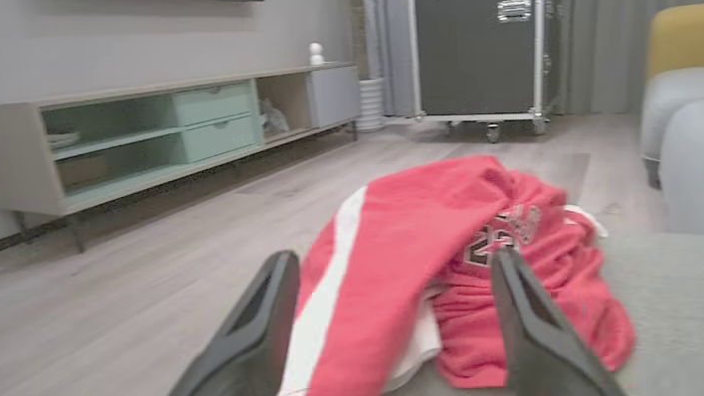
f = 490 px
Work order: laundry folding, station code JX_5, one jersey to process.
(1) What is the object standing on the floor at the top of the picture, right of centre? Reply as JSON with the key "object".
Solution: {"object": "black wheeled case"}
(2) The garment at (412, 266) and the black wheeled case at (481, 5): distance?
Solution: 258.4 cm
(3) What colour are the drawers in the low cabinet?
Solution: Mint green
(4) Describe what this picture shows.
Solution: A red and white garment lies crumpled between two dark gripper fingers in a living room, with a low cabinet on the left and a black wheeled case at the back.
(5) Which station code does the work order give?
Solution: JX_5
